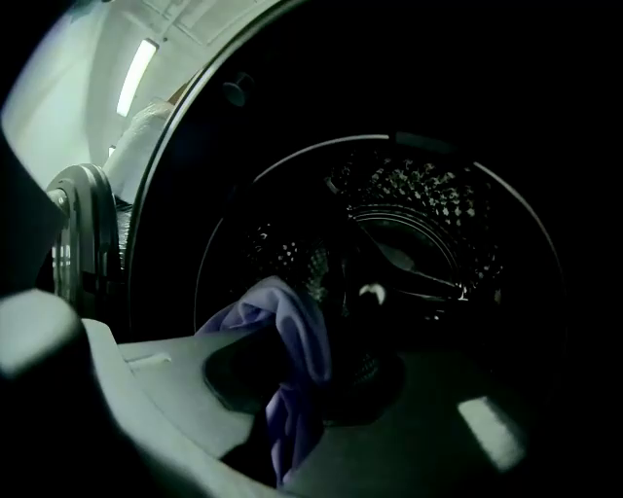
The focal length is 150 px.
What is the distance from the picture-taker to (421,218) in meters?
0.333

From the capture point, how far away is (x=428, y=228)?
328mm

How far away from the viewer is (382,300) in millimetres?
380
